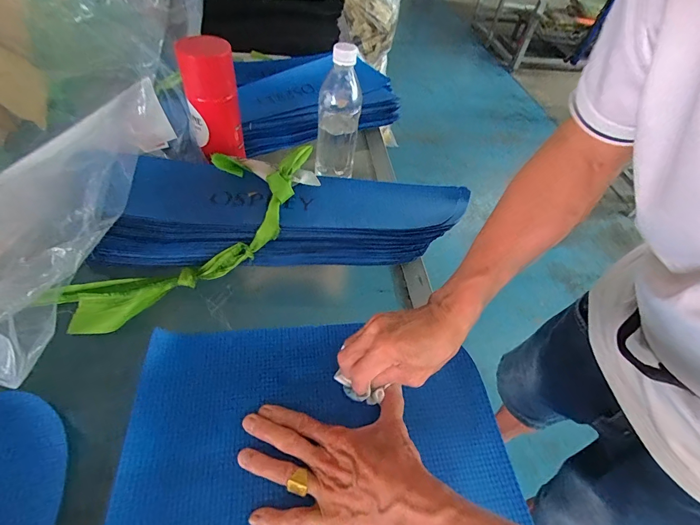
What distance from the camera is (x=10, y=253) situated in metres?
0.315

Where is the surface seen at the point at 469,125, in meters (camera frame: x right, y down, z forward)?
(0.662, -0.758, 1.972)

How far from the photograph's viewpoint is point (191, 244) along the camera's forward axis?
0.426m

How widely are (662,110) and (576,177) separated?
104 mm

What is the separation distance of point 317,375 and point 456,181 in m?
1.628

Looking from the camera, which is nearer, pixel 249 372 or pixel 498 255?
pixel 498 255

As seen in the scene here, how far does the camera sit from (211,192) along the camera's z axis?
1.429 feet

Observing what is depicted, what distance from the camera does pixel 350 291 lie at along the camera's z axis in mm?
844

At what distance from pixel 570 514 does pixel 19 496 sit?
0.656 m

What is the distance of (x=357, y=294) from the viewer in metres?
0.848

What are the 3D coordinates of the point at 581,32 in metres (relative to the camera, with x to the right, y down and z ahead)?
(1.288, -1.279, 1.991)

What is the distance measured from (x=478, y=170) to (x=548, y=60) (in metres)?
1.059

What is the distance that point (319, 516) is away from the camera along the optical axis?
29.5 centimetres

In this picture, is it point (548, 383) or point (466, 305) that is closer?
point (466, 305)

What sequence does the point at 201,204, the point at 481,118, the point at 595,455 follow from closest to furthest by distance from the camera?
the point at 201,204, the point at 595,455, the point at 481,118

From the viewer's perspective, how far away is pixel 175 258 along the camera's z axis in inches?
17.33

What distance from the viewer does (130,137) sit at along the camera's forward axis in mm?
456

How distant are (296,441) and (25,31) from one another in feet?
2.464

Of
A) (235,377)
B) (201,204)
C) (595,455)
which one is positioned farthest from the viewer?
(595,455)

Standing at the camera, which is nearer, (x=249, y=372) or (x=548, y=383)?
(x=249, y=372)

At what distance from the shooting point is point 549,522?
561 mm

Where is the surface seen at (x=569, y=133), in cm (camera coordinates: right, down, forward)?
(20.6, -12.2, 33.6)

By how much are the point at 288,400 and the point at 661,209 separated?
35.8 cm
